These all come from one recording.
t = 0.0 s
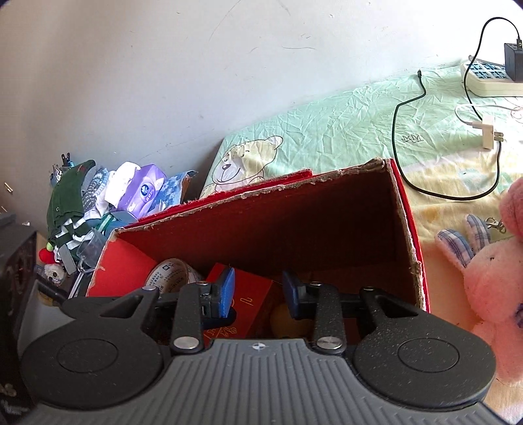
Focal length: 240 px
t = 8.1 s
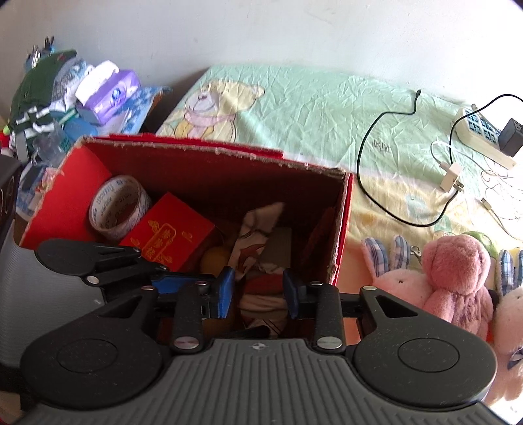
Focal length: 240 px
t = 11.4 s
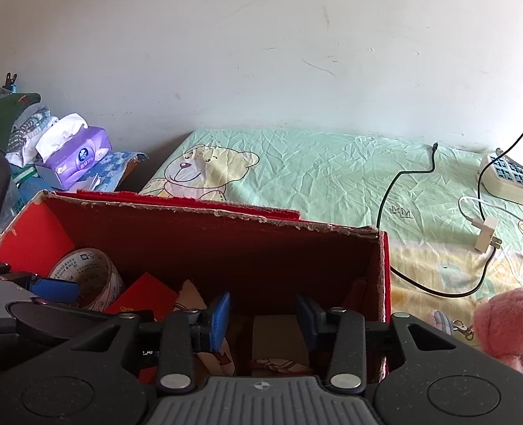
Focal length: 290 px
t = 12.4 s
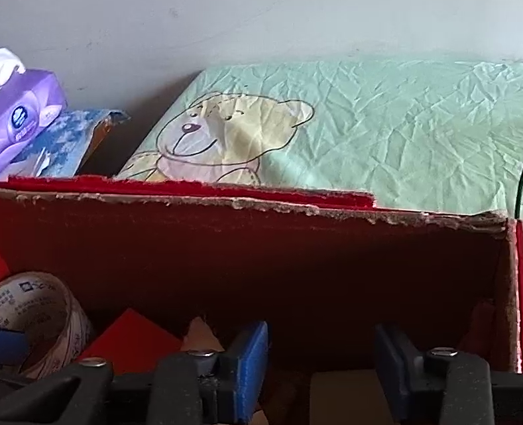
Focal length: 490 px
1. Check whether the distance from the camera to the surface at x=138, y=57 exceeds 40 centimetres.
yep
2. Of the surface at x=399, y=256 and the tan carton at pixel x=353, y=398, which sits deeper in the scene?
tan carton at pixel x=353, y=398
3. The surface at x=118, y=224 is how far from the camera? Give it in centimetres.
21.8
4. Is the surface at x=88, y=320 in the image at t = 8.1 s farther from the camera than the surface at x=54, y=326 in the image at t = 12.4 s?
nope
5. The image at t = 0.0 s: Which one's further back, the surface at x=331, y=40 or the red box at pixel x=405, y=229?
surface at x=331, y=40
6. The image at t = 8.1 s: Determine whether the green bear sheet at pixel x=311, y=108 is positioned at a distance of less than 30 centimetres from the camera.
nope
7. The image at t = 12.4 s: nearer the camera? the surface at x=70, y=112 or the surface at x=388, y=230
surface at x=388, y=230
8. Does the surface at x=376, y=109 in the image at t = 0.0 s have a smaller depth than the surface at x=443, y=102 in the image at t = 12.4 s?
yep
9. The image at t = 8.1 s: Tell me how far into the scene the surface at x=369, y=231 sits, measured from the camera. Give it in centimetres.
27.3
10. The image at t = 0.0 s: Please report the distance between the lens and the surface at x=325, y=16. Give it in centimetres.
34.7
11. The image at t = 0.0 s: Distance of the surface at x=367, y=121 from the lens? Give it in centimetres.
36.9
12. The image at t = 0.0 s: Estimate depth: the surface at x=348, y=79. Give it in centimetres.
44.5
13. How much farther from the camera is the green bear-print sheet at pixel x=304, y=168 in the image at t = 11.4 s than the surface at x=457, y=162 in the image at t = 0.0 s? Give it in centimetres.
22.0
